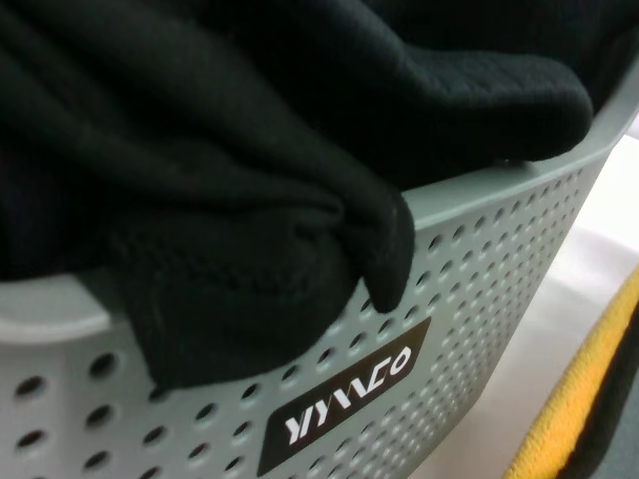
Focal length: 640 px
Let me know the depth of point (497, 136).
~11.9 centimetres
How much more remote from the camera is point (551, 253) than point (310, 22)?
~15.5 centimetres
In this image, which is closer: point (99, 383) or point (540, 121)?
point (99, 383)
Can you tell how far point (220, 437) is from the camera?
~11.7 centimetres
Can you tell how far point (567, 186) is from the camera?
~20.1 centimetres
